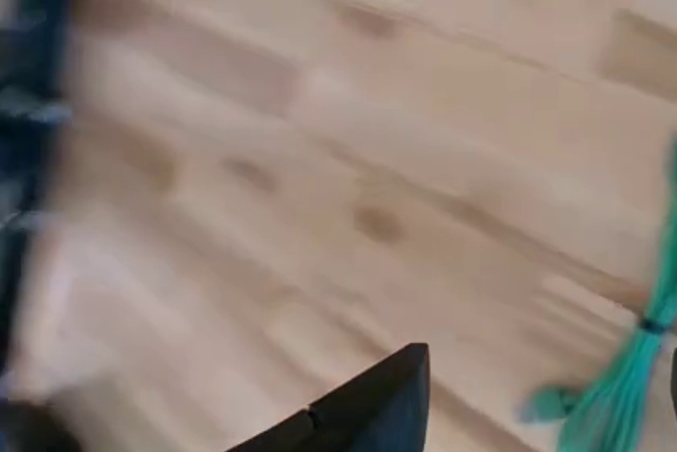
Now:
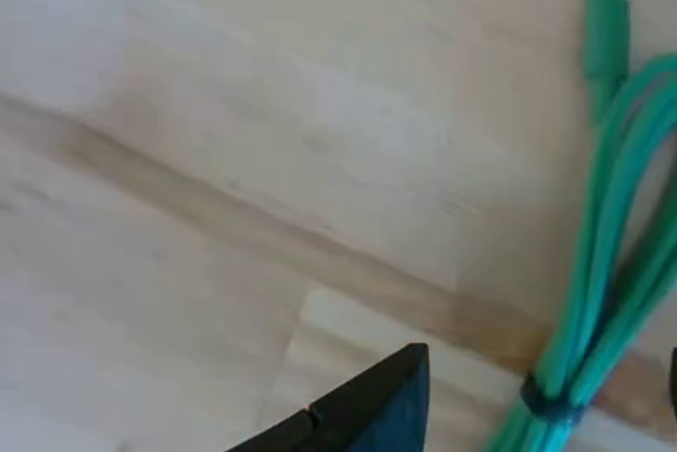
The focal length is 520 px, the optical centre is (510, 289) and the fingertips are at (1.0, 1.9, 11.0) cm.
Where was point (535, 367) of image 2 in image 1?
[644, 310]
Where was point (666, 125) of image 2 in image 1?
out of view
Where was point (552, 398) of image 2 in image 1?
[649, 322]
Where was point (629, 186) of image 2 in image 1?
out of view
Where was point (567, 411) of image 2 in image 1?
[656, 327]
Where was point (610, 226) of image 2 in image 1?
[671, 251]
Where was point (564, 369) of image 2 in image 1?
[654, 308]
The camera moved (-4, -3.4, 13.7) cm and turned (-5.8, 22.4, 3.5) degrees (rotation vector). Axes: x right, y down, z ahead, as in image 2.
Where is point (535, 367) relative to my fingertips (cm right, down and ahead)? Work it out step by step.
Same point in image 1: (644, 310)
Lens distortion: small
Without the rotation = (644, 310) rotated by (5.8, -22.4, -3.5) degrees = (437, 255)
Shift in y = 255 - 367 = -112 px
Pixels from centre = 255 - 289 = -34 px
Depth = (focal length * move down - pixels from centre * move ahead) / shift = (520 * (-3.4) - (-34) * 13.7) / (-112) = (-1768 - (-465.8)) / (-112) = -1302.2 / (-112) = 11.6 cm
Right of the camera = (x - centre x) * depth / focal length = (535 - 510) * 11.6 / 520 = 0.6 cm
Down from the camera = (y - centre y) * depth / focal length = (367 - 289) * 11.6 / 520 = 1.7 cm
Offset = (right, down, depth) - fingertips = (0.6, 1.7, 11.6) - (1.0, 1.9, 11.0) = (-0.4, -0.2, 0.6) cm
Between the fingers? maybe
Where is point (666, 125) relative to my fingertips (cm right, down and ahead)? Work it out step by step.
Same point in image 1: out of view, so can't triangulate
Estimated depth ≈ 10.3 cm
Right of the camera = (x - centre x) * depth / focal length = (666 - 510) * 10.3 / 520 = 3.1 cm
Down from the camera = (y - centre y) * depth / focal length = (125 - 289) * 10.3 / 520 = -3.2 cm
Offset = (right, down, depth) - fingertips = (3.1, -3.2, 10.3) - (1.0, 1.9, 11.0) = (2.1, -5.1, -0.7) cm
Between the fingers? no
